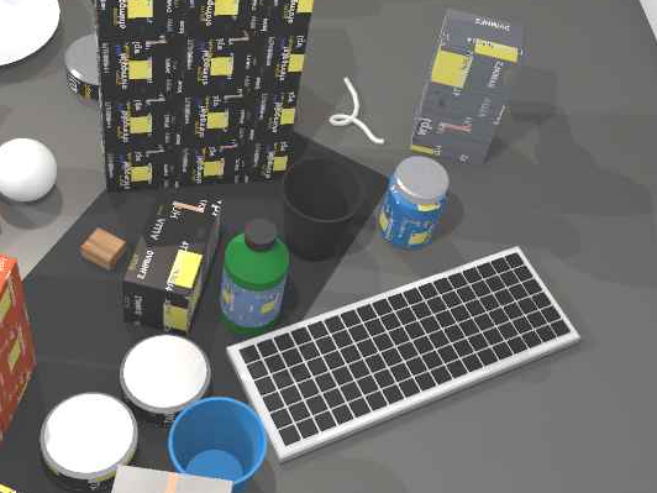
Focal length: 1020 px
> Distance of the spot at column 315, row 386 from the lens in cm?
About 100.5 cm
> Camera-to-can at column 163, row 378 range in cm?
About 96.7 cm
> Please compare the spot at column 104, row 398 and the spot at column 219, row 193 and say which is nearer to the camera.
The spot at column 104, row 398
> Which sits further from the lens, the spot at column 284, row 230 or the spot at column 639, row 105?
The spot at column 639, row 105
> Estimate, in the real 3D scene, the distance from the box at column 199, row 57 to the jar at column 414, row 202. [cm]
About 26.9 cm
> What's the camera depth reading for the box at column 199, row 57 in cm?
About 98.9 cm
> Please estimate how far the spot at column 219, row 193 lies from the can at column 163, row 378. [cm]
About 26.2 cm
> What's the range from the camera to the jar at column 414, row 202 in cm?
About 107.4 cm
